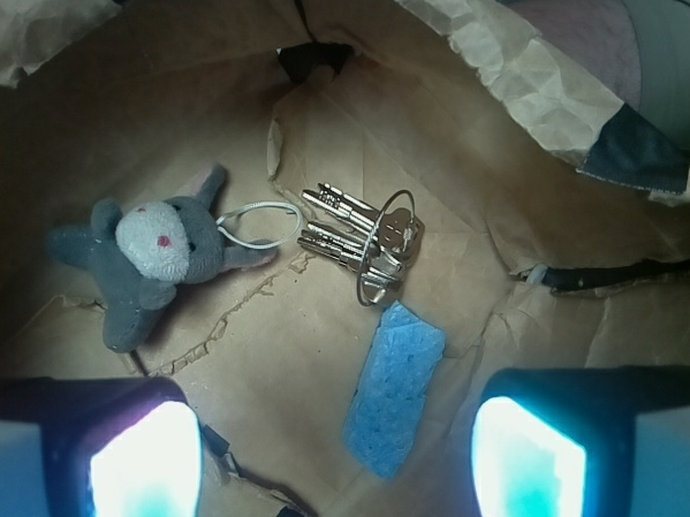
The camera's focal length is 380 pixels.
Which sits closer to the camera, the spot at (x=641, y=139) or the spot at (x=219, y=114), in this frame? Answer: spot at (x=641, y=139)
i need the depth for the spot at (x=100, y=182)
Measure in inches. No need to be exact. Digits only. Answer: 6
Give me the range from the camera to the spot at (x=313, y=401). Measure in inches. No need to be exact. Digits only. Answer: 7
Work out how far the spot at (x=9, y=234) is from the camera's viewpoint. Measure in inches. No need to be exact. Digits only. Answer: 6
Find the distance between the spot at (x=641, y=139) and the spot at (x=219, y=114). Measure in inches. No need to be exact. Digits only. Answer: 7
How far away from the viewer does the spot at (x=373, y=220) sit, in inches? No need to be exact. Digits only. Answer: 7
